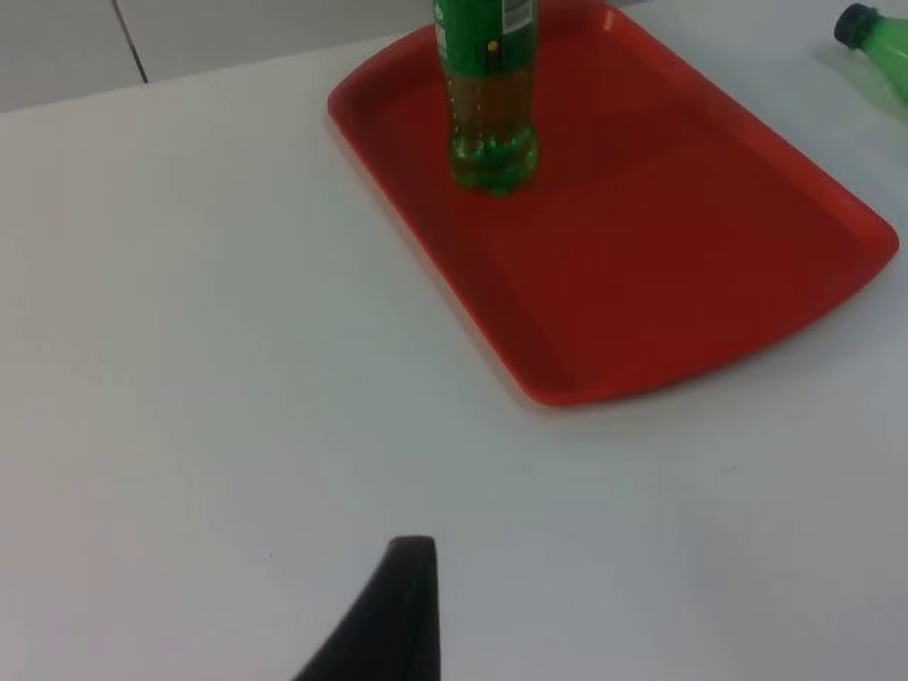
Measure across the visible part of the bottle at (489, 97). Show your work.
Physical size ≈ 5.3 cm
Edge pixels: (447, 97), (531, 97)
Size in pixels = 531 − 447 = 84 px
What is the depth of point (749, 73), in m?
0.672
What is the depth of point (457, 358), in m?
0.507
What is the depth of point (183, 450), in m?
0.477
